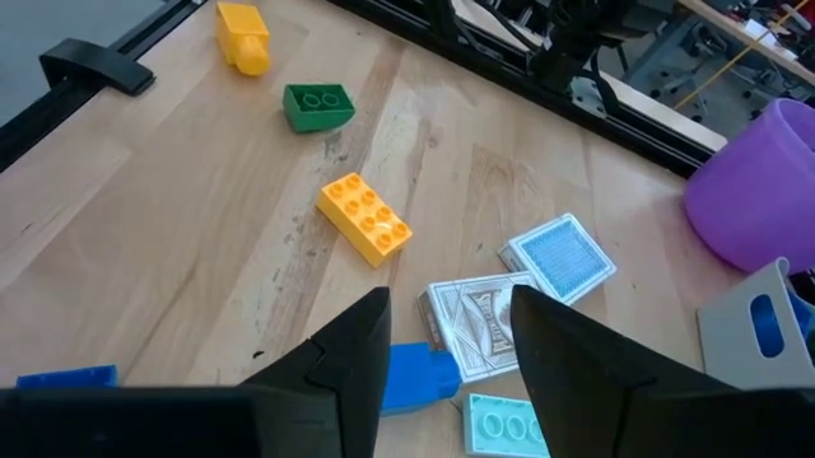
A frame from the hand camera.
Imagine someone sliding the patterned card seen at (462, 304) over to the green brick seen at (318, 107). Right or left, in the image?
Left
Toward the patterned card seen at (462, 304), does the green brick seen at (318, 107) need to move up or down in the image?
Down
In the direction the gripper is pointing, would moving 25 centimeters take the fingertips beyond the patterned card seen at (462, 304)? True or false?
True
